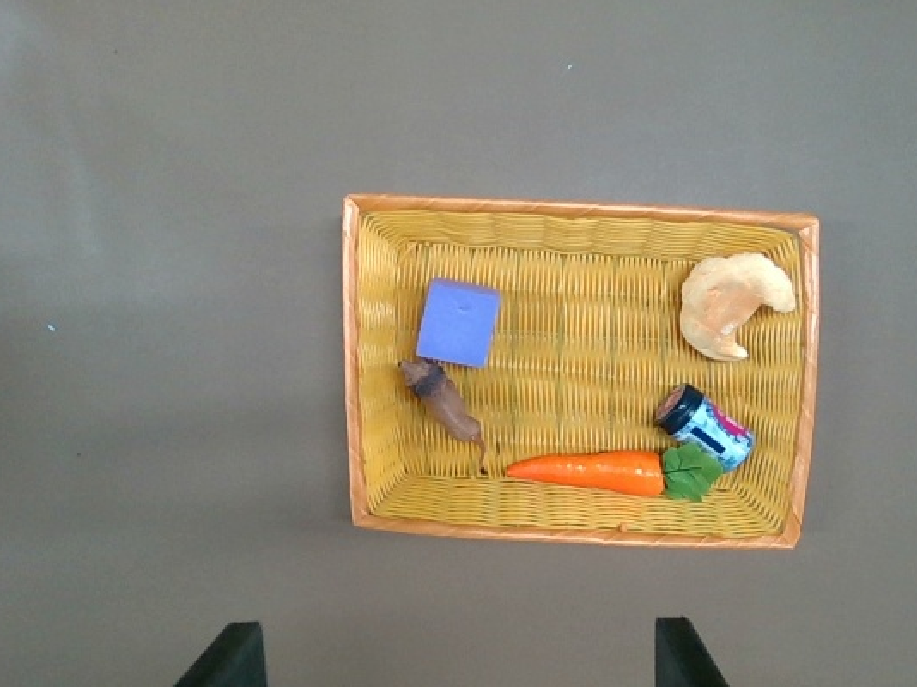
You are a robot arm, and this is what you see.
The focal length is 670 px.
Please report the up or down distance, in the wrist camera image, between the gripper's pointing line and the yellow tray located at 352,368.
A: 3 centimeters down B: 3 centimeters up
B
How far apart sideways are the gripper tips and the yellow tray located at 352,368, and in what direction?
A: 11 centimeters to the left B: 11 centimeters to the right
A
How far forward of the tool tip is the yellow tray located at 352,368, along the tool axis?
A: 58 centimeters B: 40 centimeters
B
